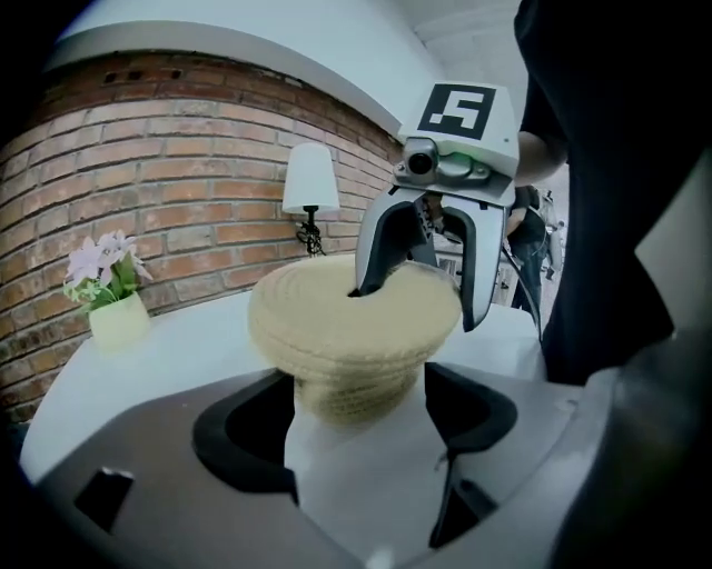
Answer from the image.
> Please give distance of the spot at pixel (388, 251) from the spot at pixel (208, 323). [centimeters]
~34.4 cm
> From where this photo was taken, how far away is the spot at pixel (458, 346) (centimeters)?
It's about 21.2 cm away.
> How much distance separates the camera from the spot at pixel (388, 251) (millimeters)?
The depth is 166 mm.
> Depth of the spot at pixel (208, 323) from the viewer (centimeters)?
Roughly 25.2 cm from the viewpoint.
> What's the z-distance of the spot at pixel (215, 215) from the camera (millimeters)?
326 mm, roughly.
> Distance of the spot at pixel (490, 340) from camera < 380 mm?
Yes.
